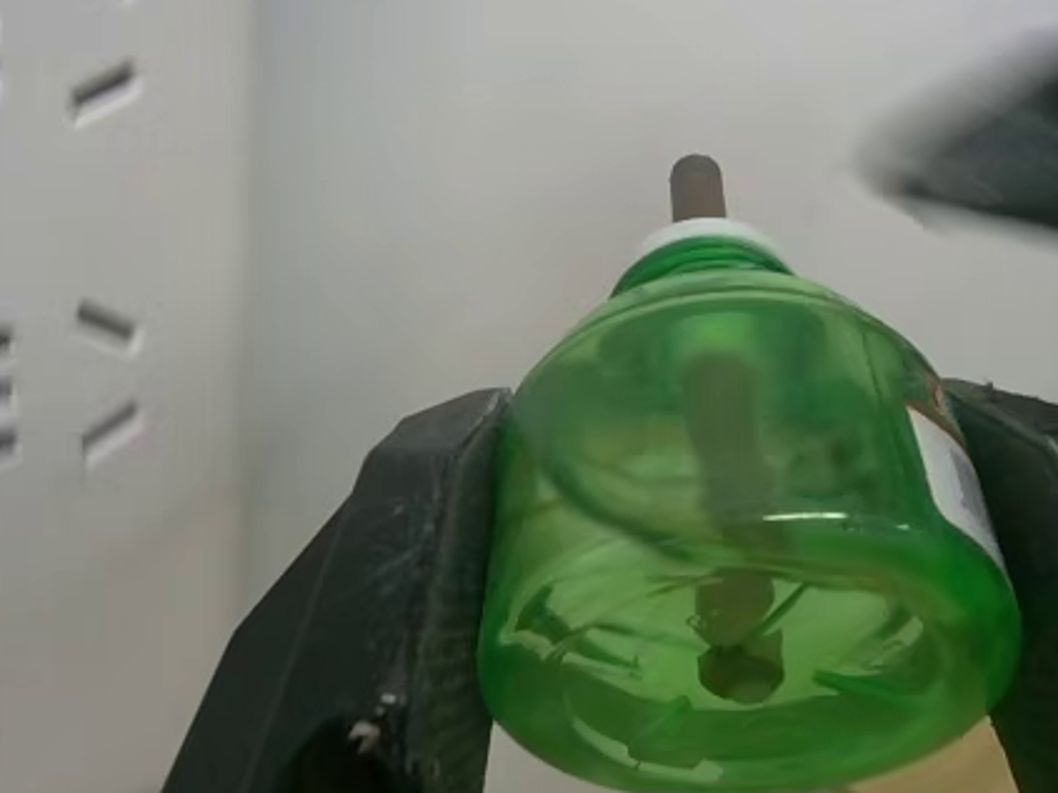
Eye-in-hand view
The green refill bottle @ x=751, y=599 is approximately 4.5cm in width.
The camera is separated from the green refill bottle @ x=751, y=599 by 7.3cm.
